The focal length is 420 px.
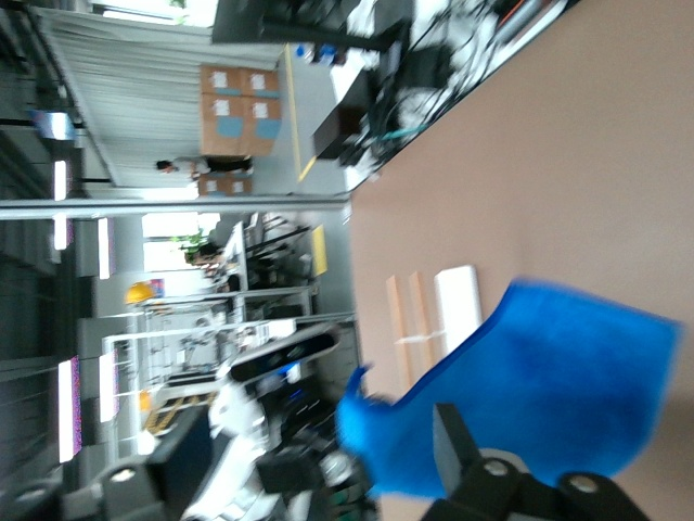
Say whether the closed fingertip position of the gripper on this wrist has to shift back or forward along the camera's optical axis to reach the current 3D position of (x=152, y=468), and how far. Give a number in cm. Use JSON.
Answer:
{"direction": "back", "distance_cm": 5.0}

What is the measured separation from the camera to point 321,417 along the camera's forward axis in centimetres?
36.3

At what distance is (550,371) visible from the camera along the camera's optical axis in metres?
0.184

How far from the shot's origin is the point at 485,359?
19.3 centimetres

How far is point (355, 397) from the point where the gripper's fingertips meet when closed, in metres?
0.054

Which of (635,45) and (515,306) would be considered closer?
(515,306)

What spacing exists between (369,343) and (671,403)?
0.855 meters

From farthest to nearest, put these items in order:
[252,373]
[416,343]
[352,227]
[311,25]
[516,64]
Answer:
[352,227]
[416,343]
[311,25]
[516,64]
[252,373]

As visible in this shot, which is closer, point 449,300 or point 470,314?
point 470,314

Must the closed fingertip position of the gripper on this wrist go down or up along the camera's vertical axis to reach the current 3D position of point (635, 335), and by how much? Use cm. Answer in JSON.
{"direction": "up", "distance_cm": 2.8}

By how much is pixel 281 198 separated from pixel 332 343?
0.898m

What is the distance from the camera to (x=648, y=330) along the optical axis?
180 mm

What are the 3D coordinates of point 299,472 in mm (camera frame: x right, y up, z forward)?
(-40, -170, 338)

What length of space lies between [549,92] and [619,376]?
545 mm

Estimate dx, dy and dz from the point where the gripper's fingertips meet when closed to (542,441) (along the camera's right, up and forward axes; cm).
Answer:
(9.3, -1.6, 1.3)

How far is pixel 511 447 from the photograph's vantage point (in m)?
0.178

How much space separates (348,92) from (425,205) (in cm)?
42.0

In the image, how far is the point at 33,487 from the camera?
99mm

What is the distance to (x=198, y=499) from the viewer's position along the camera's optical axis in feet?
1.184

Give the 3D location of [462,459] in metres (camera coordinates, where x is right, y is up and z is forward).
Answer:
(0.031, -0.054, 0.114)

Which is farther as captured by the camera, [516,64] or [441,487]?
[516,64]

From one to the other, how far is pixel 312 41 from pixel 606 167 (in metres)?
0.653

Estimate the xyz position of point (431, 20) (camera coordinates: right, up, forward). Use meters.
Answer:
(0.167, 0.498, 0.856)

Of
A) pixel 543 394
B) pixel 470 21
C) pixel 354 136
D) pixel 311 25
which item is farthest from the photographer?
pixel 354 136

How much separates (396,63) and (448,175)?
1.054ft

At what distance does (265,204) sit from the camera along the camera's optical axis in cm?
118.8

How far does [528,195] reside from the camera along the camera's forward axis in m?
0.651
